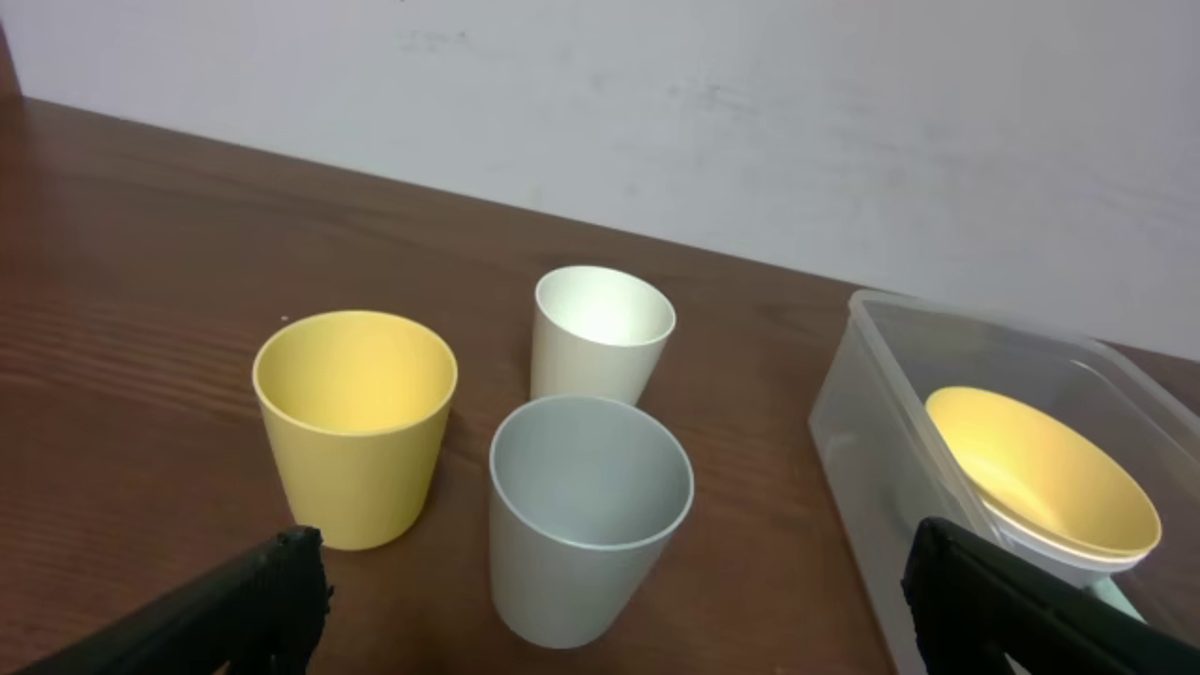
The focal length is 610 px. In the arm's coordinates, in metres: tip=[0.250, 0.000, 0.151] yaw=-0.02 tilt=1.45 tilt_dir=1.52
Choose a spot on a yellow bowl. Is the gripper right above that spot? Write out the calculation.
Yellow bowl: at (1047, 479)
Where the gripper would land: below the picture
Error right in the picture ≈ 0.296 m
Error up in the picture ≈ 0.192 m
Picture right, in the arm's axes = (cos(yaw), sin(yaw)) = (cos(-0.02), sin(-0.02)) = (1.000, -0.020)
Picture up, in the arm's axes = (-sin(yaw), cos(yaw)) = (0.020, 1.000)
Move = error right · picture right + error up · picture up = 0.296 · (1.000, -0.020) + 0.192 · (0.020, 1.000) = (0.300, 0.186) m
Target = tip + move = (0.250, 0.000) + (0.300, 0.186) = (0.550, 0.186) m
Distance to move = √(0.300² + 0.186²) = 0.353 m
Lined up (within 0.02 m)? 0.353 ≥ 0.02, so no
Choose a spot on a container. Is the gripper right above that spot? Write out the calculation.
Container: at (919, 347)
Where the gripper would land: below the picture
Error right in the picture ≈ 0.221 m
Error up in the picture ≈ 0.253 m
Picture right, in the arm's axes = (cos(yaw), sin(yaw)) = (cos(-0.02), sin(-0.02)) = (1.000, -0.020)
Picture up, in the arm's axes = (-sin(yaw), cos(yaw)) = (0.020, 1.000)
Move = error right · picture right + error up · picture up = 0.221 · (1.000, -0.020) + 0.253 · (0.020, 1.000) = (0.226, 0.249) m
Target = tip + move = (0.250, 0.000) + (0.226, 0.249) = (0.476, 0.249) m
Distance to move = √(0.226² + 0.249²) = 0.336 m
Lined up (within 0.02 m)? 0.336 ≥ 0.02, so no
